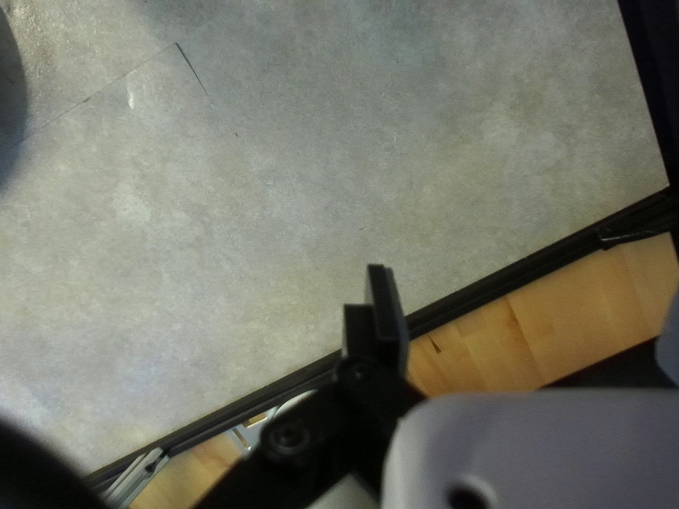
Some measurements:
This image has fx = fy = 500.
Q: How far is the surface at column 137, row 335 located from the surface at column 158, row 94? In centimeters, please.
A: Around 22.0 centimeters.
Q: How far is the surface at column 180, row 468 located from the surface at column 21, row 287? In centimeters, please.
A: Around 24.7 centimeters.
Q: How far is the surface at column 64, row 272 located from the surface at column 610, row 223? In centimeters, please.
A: Around 47.9 centimeters.
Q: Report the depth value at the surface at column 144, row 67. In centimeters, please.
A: Approximately 36.7 centimeters.
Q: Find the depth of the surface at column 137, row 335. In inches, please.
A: Estimated at 17.9 inches.
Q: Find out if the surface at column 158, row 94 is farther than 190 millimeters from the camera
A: yes
